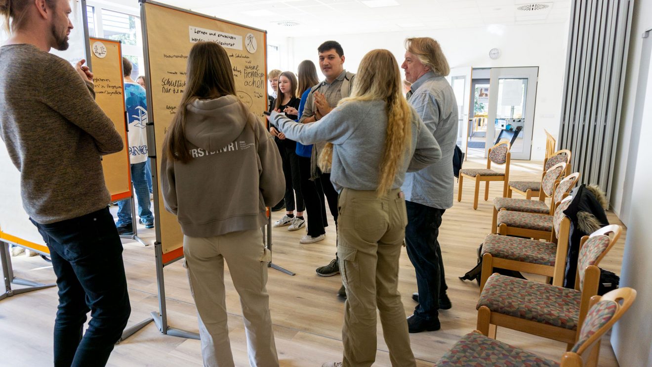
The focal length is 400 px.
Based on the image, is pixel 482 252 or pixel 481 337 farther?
pixel 482 252

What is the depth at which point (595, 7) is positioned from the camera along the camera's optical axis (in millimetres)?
5301

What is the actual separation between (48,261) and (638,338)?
4.01m

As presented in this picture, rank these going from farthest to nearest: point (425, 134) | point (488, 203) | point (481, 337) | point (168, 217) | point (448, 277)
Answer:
point (488, 203) > point (448, 277) > point (168, 217) > point (425, 134) > point (481, 337)

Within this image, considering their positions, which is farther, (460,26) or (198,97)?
(460,26)

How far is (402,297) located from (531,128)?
8298 millimetres

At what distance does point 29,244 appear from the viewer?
2.58m

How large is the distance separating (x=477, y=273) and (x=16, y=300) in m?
3.18

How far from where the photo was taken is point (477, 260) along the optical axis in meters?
3.29

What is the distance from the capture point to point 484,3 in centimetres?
745

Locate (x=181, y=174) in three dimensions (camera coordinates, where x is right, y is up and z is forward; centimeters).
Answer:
(-56, 4, 156)

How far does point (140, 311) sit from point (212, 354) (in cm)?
115

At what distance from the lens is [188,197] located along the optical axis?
1579mm

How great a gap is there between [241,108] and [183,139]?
9.8 inches

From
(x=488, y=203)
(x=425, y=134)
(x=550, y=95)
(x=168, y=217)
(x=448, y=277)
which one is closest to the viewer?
(x=425, y=134)

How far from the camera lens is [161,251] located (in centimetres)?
224

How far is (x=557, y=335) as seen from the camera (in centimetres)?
163

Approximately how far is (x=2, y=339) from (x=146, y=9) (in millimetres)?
1970

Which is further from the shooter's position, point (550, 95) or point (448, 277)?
point (550, 95)

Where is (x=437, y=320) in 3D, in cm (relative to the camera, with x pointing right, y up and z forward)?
(65, -79, 235)

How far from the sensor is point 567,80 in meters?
5.68

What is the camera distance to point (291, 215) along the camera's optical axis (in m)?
4.55

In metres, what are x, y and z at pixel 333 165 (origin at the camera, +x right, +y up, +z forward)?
(0.03, 0.07, 1.73)
